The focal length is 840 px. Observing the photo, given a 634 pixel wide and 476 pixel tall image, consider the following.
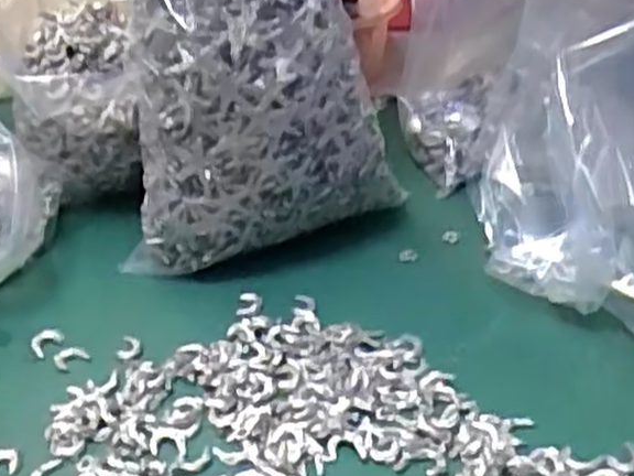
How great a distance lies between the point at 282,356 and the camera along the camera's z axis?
18.42 inches

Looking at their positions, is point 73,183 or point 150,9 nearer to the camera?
point 150,9

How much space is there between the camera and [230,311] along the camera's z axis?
0.503 m

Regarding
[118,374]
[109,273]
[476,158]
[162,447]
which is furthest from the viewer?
[476,158]

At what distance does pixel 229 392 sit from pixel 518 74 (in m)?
0.269

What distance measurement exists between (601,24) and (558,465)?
0.299 metres

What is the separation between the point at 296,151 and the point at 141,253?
0.438ft

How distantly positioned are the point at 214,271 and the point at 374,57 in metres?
0.281

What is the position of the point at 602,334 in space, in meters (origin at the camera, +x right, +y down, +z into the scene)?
(0.156, 0.053, 0.481)

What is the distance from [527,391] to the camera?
44.5cm

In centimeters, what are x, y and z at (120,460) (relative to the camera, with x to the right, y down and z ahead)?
(-9.6, 10.8, 40.7)

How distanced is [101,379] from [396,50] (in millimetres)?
473

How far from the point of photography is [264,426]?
0.422 m

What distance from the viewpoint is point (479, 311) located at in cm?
49.6

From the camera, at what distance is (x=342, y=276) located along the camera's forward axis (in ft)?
1.764

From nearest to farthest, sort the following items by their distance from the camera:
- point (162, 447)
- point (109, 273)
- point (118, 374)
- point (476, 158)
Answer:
point (162, 447) < point (118, 374) < point (109, 273) < point (476, 158)

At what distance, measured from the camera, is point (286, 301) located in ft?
1.687

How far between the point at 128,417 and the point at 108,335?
0.232 feet

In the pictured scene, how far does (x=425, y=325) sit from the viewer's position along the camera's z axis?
491mm

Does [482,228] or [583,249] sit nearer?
[583,249]

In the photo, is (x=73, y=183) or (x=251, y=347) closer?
(x=251, y=347)

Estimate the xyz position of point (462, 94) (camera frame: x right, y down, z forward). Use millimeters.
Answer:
(109, -108, 641)

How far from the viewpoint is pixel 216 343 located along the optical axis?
0.475 meters
